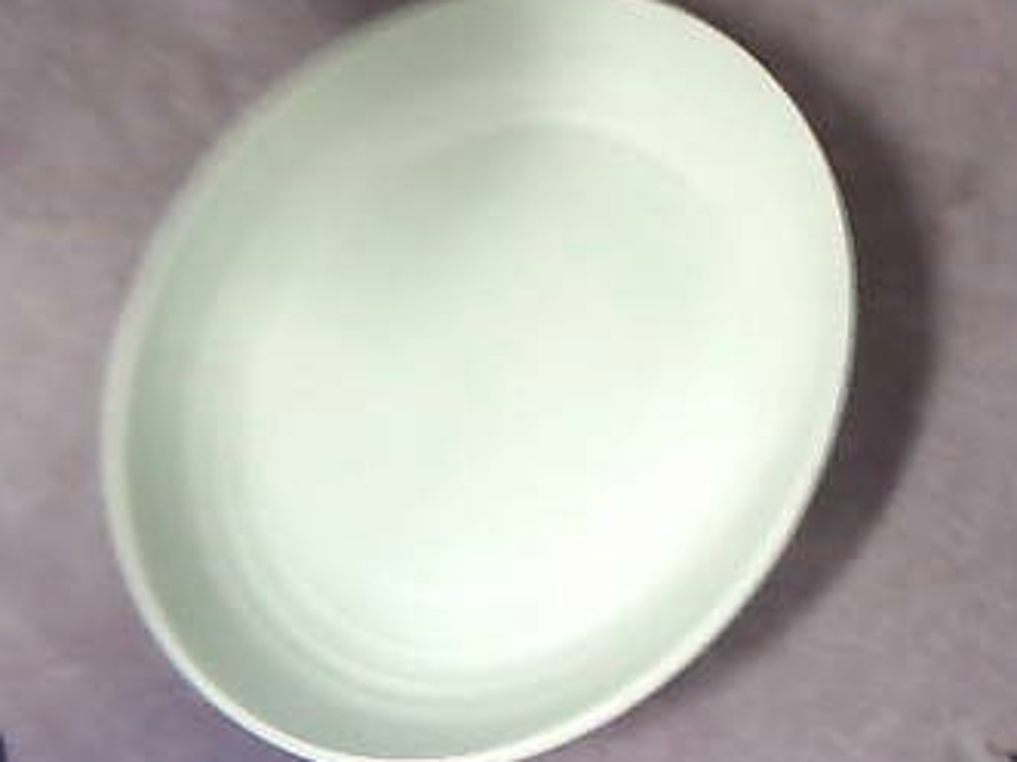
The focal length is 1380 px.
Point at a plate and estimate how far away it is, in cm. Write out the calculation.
Position in the image: (480, 373)
Edge pixels: (246, 726), (711, 28)
Size in the image = sqrt((711 - 246)^2 + (726 - 28)^2) = 839 px
Actual size: about 19.7 cm
Distance = focal length * actual size / size in the image = 1380 * 19.7 / 839 = 32.4 cm
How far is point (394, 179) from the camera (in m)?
0.38
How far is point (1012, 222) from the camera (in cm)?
30.2
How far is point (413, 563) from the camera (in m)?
0.34
